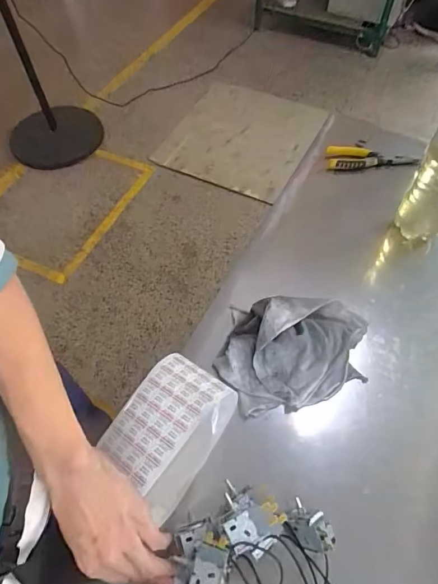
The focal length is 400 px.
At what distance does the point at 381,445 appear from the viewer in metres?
0.527

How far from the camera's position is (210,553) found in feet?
1.312

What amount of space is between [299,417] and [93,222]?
4.793 ft

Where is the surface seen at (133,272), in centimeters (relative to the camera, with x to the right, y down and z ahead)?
(-34.9, -7.8, 161.3)

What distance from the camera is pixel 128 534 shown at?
37.6 cm

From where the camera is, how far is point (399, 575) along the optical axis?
46.3 centimetres

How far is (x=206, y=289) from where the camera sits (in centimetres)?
155.3

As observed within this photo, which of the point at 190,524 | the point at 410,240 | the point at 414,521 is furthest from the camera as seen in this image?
the point at 410,240

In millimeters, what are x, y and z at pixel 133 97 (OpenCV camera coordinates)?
(-495, -1126, 2305)

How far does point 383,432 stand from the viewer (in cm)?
53.5

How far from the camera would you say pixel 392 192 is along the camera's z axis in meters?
0.866

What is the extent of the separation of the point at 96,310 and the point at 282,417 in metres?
1.124

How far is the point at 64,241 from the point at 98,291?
1.042ft

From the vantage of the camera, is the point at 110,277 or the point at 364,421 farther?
the point at 110,277

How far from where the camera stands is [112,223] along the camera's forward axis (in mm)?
1743

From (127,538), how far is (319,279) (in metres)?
0.818

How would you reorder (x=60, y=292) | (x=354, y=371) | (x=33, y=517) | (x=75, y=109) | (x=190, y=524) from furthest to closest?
(x=75, y=109) > (x=60, y=292) > (x=354, y=371) > (x=190, y=524) > (x=33, y=517)

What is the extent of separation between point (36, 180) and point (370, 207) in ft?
5.230

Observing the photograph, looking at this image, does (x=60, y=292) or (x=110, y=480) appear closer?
(x=110, y=480)

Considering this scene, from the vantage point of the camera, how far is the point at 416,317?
644 mm

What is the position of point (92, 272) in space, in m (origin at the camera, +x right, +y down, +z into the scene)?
(-0.511, -0.080, 1.608)

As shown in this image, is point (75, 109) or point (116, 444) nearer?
point (116, 444)

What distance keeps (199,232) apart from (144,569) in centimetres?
144.2
